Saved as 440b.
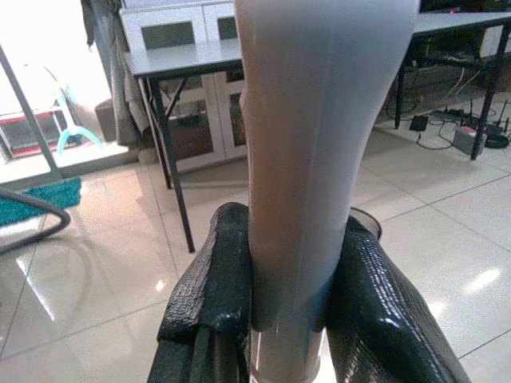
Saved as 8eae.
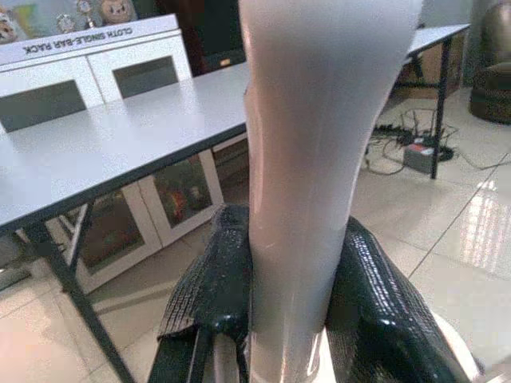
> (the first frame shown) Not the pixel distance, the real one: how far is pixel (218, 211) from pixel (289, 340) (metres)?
0.035
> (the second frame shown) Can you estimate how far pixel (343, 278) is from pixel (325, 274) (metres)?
0.006
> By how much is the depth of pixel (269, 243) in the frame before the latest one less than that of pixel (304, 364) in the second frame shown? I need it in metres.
0.029
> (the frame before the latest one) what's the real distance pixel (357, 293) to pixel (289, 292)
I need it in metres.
0.014
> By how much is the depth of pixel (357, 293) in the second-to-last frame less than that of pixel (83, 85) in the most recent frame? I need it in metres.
0.860
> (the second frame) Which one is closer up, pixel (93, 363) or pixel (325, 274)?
pixel (325, 274)
